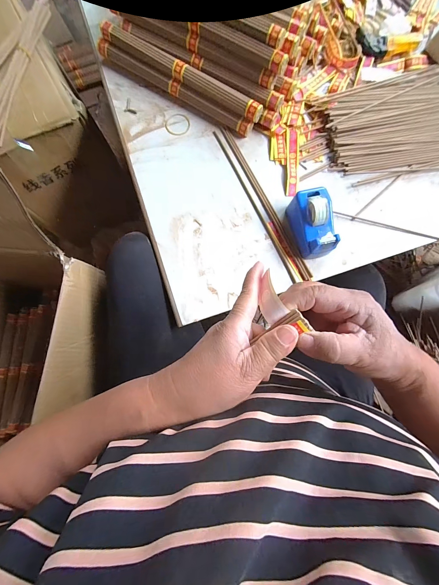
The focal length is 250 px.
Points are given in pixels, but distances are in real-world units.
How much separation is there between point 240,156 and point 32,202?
52.8cm

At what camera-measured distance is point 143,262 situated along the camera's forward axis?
0.410m

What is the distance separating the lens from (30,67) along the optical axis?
50.1 cm

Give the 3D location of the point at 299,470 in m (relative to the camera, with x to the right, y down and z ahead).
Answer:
(0.049, 0.109, 0.152)

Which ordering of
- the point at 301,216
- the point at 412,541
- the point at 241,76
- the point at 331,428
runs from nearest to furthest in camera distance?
the point at 412,541
the point at 331,428
the point at 301,216
the point at 241,76

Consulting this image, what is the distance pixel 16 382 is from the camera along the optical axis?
647mm

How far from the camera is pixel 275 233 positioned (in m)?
0.422

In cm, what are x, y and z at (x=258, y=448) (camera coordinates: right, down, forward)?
(2.4, 9.6, 15.3)

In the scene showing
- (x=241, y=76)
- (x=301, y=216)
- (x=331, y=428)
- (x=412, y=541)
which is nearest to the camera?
(x=412, y=541)

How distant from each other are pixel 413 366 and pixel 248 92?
1.570ft

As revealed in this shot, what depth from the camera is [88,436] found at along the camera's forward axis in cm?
18.9

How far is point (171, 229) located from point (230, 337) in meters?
0.285

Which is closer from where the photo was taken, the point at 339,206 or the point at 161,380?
the point at 161,380

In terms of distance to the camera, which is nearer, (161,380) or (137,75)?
(161,380)

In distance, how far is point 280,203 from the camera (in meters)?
0.434

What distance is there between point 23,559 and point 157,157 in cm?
48.8

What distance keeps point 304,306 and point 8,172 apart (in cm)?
67.9

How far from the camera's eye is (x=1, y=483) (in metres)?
0.190

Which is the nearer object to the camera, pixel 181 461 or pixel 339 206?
pixel 181 461

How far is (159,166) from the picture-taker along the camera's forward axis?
0.438m

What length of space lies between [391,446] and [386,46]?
68.0 cm

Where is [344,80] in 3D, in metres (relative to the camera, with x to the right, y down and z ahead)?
(0.236, -0.401, 0.474)

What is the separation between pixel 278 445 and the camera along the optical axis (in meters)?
0.156
